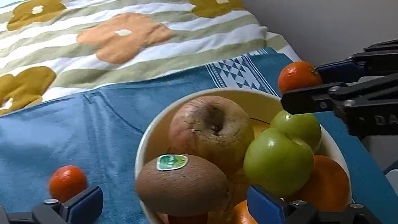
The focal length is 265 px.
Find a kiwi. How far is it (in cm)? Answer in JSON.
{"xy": [181, 185], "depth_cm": 16.5}
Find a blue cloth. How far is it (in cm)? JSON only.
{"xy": [3, 146], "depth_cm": 26.1}
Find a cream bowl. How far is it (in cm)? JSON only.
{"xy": [144, 139], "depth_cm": 23.3}
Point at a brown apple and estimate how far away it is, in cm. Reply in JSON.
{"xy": [209, 127], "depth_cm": 20.7}
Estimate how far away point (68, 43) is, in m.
0.732
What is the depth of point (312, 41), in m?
0.848
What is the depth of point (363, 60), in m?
0.167
